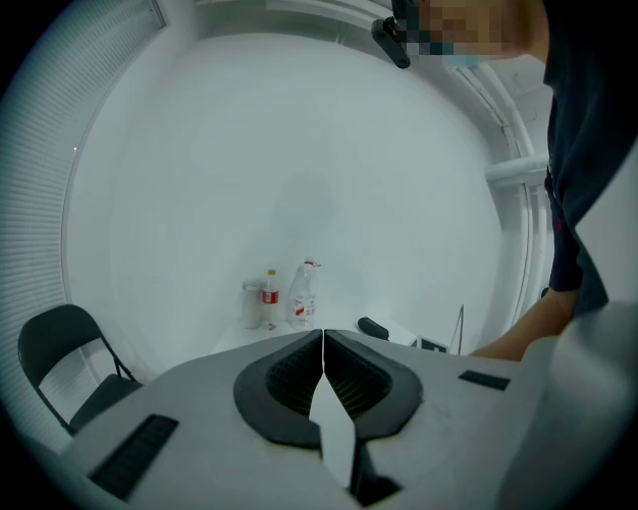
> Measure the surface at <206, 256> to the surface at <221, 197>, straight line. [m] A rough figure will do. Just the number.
0.24
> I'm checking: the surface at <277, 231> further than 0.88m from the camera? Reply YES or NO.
NO
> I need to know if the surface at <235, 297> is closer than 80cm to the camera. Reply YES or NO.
YES
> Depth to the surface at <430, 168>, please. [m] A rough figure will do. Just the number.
0.77
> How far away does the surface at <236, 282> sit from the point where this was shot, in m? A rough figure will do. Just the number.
0.57
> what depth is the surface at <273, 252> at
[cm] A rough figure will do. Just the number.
60
